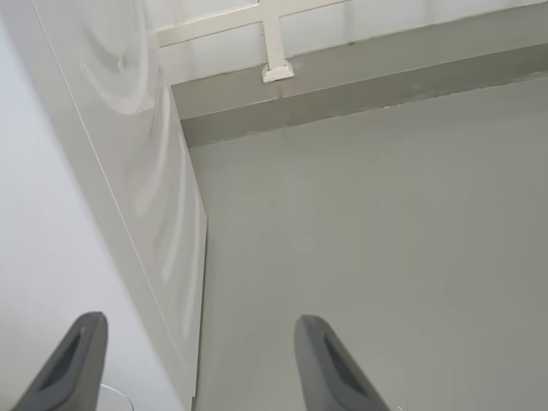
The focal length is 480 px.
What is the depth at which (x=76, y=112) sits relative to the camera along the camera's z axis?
0.349 meters

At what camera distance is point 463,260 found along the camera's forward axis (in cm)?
70.2

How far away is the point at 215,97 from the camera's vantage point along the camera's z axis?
3.802 feet

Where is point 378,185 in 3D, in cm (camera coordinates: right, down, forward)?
(17.8, -3.2, 88.6)

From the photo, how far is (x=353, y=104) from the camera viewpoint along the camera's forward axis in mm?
1124

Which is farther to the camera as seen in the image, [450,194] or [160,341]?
[450,194]

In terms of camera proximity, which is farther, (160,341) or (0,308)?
(160,341)

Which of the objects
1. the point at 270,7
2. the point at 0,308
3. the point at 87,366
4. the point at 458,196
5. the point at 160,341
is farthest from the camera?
the point at 270,7

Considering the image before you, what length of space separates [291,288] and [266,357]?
0.409 feet

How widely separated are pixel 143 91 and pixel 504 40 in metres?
0.879

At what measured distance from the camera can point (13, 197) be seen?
331 millimetres

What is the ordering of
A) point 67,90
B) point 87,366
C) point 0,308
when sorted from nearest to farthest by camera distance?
point 87,366, point 67,90, point 0,308

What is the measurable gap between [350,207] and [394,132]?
0.857 feet

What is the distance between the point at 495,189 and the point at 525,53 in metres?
0.420

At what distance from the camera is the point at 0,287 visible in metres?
0.378

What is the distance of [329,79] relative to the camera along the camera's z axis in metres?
1.133

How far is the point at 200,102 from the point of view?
115.5 centimetres

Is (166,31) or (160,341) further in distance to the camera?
(166,31)

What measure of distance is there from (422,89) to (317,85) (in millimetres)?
219

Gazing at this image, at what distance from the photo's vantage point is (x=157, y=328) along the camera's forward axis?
1.493 ft

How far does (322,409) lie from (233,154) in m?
1.007

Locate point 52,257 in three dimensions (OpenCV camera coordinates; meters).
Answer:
(-0.179, 0.042, 0.366)

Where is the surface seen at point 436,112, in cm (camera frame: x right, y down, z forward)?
(32.4, -18.5, 106.8)
